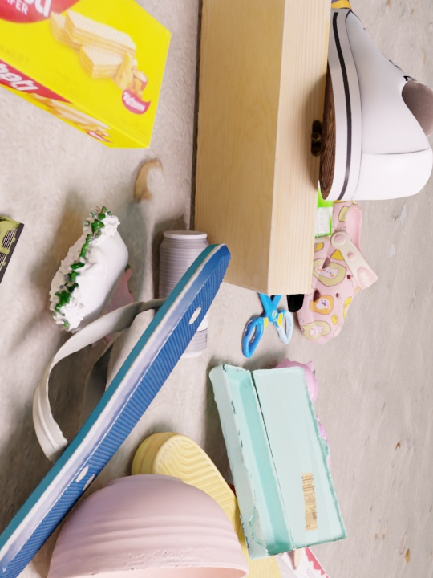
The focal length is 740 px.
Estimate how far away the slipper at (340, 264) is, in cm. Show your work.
Opposite edges: (358, 204), (321, 343)
True span across the view ≈ 17.7 cm
Span in the image = sqrt((358 - 321)^2 + (343 - 204)^2) = 144 px
Distance = focal length * true span / span in the image = 740 * 17.7 / 144 = 91.0 cm
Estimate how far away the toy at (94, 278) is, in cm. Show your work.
Opposite edges: (117, 216), (59, 325)
True span across the view ≈ 9.2 cm
Span in the image = sqrt((117 - 59)^2 + (325 - 216)^2) = 123 px
Distance = focal length * true span / span in the image = 740 * 9.2 / 123 = 55.3 cm
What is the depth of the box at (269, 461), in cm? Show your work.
Opposite edges: (258, 369), (299, 549)
True span across the view ≈ 18.7 cm
Span in the image = sqrt((299 - 258)^2 + (549 - 369)^2) = 185 px
Distance = focal length * true span / span in the image = 740 * 18.7 / 185 = 74.8 cm
